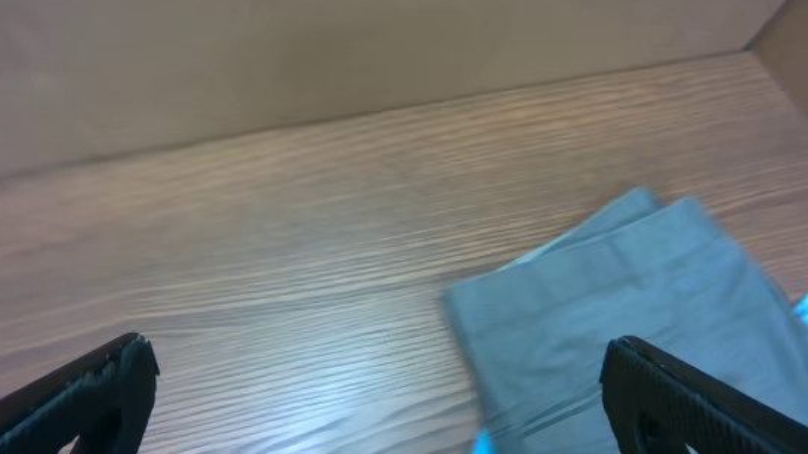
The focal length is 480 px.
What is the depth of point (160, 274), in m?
0.38
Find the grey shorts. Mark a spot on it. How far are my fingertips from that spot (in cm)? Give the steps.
Where the fingertips would meet: pixel (376, 362), depth ≈ 9.5 cm
Grey shorts: pixel (645, 275), depth ≈ 36.0 cm
Forward = object depth - fingertip depth = 36.0 - 9.5 = 26.5 cm
Right of the fingertips ≈ 20.3 cm
Down from the fingertips ≈ 3.3 cm
Total distance = √(forward² + right² + down²) = √(26.5² + 20.3² + 3.3²) = 33.5 cm
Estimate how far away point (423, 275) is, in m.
0.38
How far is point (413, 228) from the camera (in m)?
0.40
